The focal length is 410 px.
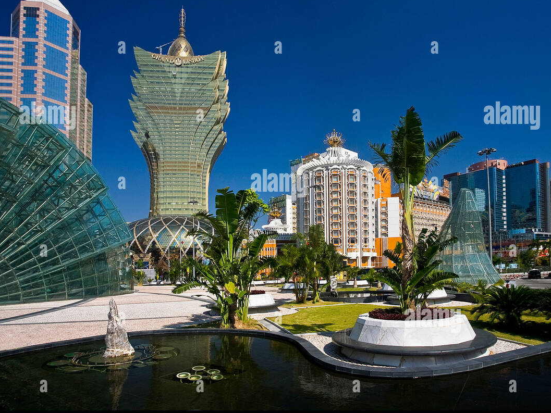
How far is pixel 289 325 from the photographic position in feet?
57.7

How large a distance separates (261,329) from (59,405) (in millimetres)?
8397

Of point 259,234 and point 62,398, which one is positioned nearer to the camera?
point 62,398

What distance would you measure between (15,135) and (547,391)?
30125mm

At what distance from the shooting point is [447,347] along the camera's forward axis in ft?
33.0

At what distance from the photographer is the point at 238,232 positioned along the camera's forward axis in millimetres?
17479

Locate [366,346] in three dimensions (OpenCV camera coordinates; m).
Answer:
(2.34, 3.60, 10.36)

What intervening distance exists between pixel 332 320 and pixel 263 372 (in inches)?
387

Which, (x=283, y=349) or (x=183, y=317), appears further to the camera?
(x=183, y=317)

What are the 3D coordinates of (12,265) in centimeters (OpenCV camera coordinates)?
(-1756, 394, 2720)

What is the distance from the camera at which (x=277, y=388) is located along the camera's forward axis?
8.39m

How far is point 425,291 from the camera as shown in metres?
11.8

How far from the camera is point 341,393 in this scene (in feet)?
26.0

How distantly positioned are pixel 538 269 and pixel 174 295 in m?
56.0

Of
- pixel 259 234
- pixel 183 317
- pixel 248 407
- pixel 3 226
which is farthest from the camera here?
pixel 3 226

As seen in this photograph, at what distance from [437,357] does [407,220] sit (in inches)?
157

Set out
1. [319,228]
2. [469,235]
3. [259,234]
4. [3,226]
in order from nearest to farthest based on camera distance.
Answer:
[259,234], [3,226], [469,235], [319,228]

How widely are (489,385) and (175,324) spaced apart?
14.2 meters

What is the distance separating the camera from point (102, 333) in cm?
1640

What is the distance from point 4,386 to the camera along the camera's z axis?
29.3 feet

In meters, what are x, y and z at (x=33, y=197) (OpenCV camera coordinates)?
(-16.96, -0.65, 28.59)

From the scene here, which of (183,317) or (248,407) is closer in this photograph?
(248,407)

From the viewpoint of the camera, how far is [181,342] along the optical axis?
13.4m
